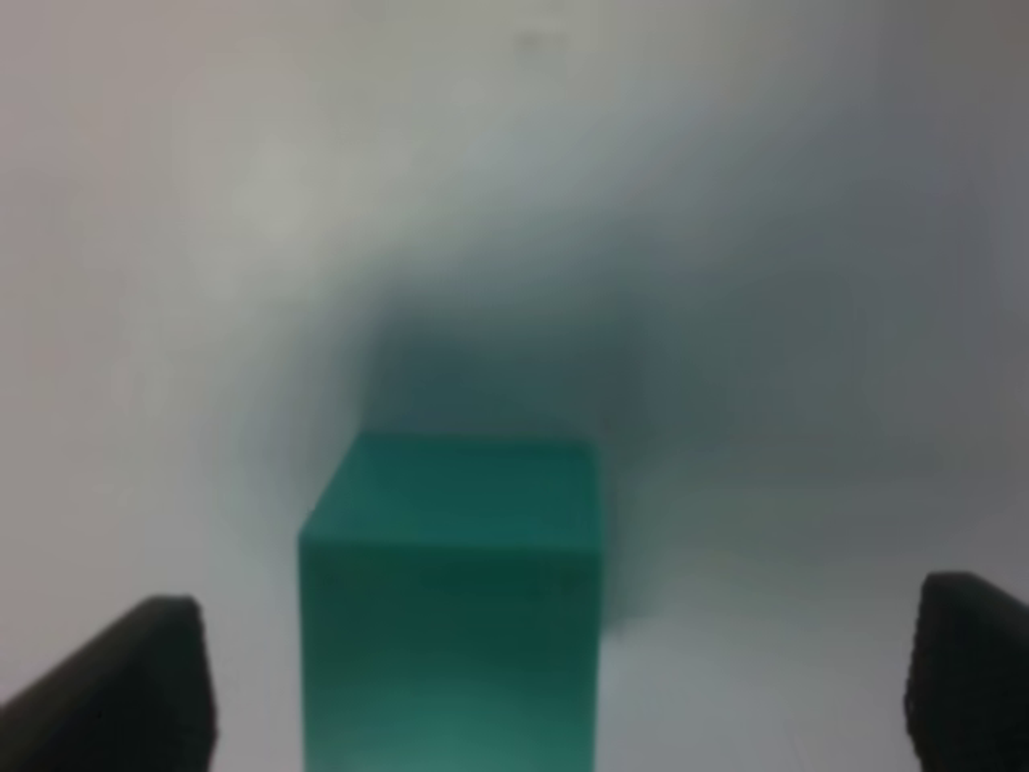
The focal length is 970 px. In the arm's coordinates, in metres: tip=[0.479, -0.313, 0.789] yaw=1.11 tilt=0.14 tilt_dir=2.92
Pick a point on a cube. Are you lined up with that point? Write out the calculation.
Cube: at (452, 603)
Spot straight below the gripper: (548, 597)
Gap right in the picture ~ -0.013 m
Gap up in the picture ~ -0.001 m
Picture right, in the arm's axes = (cos(yaw), sin(yaw)) = (cos(1.11), sin(1.11)) = (0.445, 0.896)
Picture up, in the arm's axes = (-sin(yaw), cos(yaw)) = (-0.896, 0.445)
Move = gap right * picture right + gap up * picture up = -0.013 * (0.445, 0.896) + (-0.001) * (-0.896, 0.445) = (-0.005, -0.012) m
New position = tip + move = (0.479, -0.313) + (-0.005, -0.012) = (0.474, -0.325) m
Length of the move = sqrt((-0.005)**2 + (-0.012)**2) = 0.013 m
Lined up (within 0.02 m)? 0.013 < 0.02, so yes
